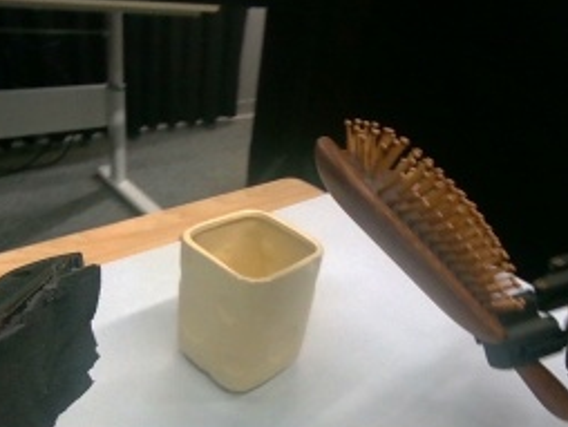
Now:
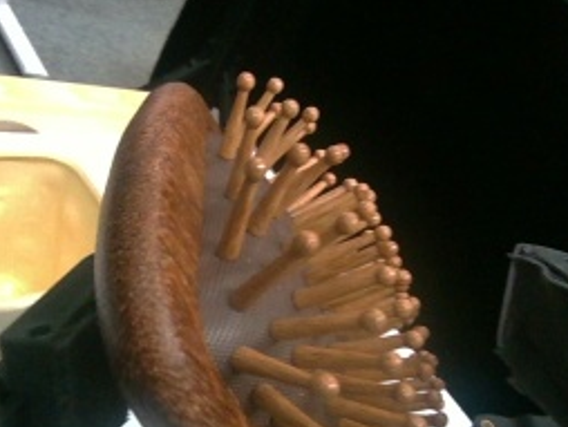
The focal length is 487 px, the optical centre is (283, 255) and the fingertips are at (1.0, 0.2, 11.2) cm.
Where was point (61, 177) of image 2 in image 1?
[255, 227]
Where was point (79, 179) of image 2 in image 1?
[267, 223]
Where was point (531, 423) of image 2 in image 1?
out of view
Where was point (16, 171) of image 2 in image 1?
[234, 229]
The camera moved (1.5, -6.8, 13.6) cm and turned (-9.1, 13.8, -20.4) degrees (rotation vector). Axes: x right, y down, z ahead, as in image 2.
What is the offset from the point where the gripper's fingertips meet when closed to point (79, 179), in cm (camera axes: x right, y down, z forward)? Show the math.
Match in image 1: (267, 223)
Lens distortion: small
Without the rotation = (267, 223) rotated by (9.1, -13.8, 20.4) degrees = (174, 117)
Parallax in x = 174 − 79 = 95 px
Pixels from centre = 174 − 283 = -109 px
Depth = (focal length × move right − pixels from centre × move ahead) ÷ parallax = (487 × 1.5 − (-109) × 13.6) ÷ 95 = (730.5 − (-1482.4)) ÷ 95 = 2212.9 ÷ 95 = 23.3 cm
Right of the camera = (x − centre x) × depth ÷ focal length = (79 − 283) × 23.3 ÷ 487 = -9.8 cm
Down from the camera = (y − centre y) × depth ÷ focal length = (179 − 255) × 23.3 ÷ 487 = -3.6 cm
From the fingertips = (right, down, depth) − fingertips = (-9.8, -3.6, 23.3) − (1.0, 0.2, 11.2) = (-10.8, -3.8, 12.1) cm
Is that point where the fingertips would close? no
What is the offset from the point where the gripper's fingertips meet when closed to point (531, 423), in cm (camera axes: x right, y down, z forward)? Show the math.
Match in image 1: out of view, so can't triangulate
Depth ≈ 19.0 cm
Right of the camera = (x − centre x) × depth ÷ focal length = (531 − 283) × 19.0 ÷ 487 = 9.7 cm
Down from the camera = (y − centre y) × depth ÷ focal length = (423 − 255) × 19.0 ÷ 487 = 6.6 cm
From the fingertips = (right, down, depth) − fingertips = (9.7, 6.6, 19.0) − (1.0, 0.2, 11.2) = (8.7, 6.4, 7.8) cm
Is that point where the fingertips would close? no
